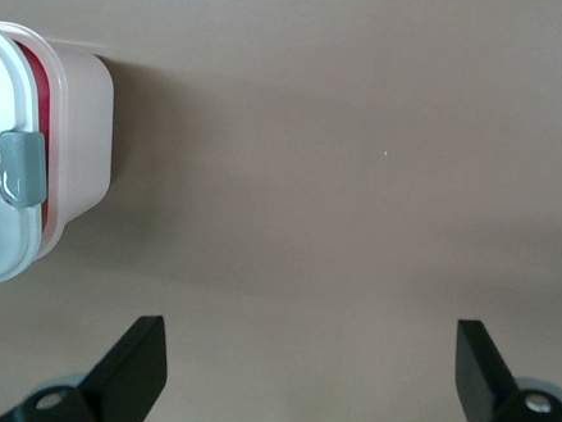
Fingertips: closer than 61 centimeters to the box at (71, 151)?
Yes

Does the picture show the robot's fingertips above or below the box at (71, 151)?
Below

